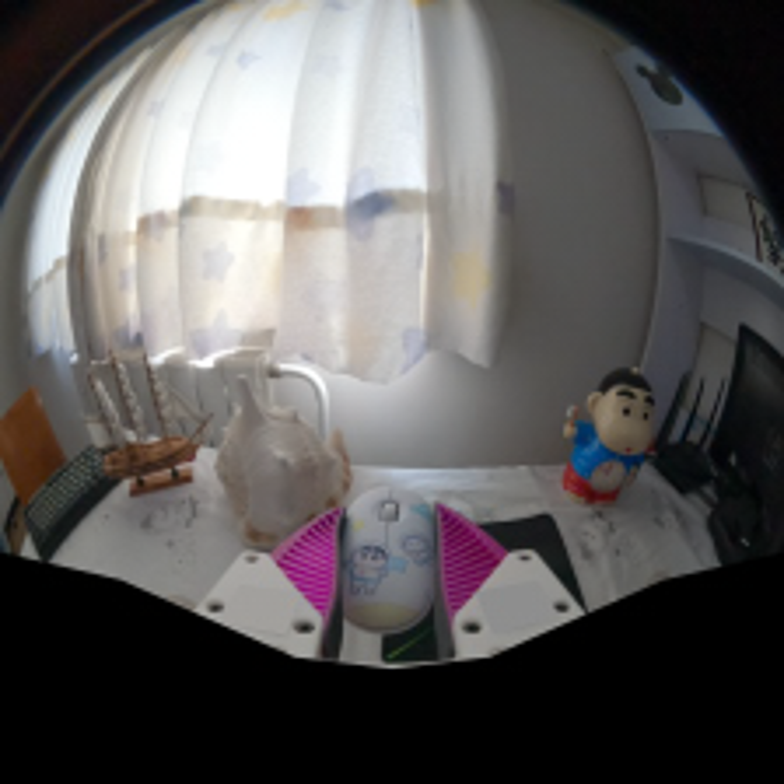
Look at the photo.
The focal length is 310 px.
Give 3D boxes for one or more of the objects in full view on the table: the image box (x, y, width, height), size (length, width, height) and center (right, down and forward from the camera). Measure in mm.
1. large conch shell: [217, 378, 133, 172], [200, 120, 146], [-123, 95, 374] mm

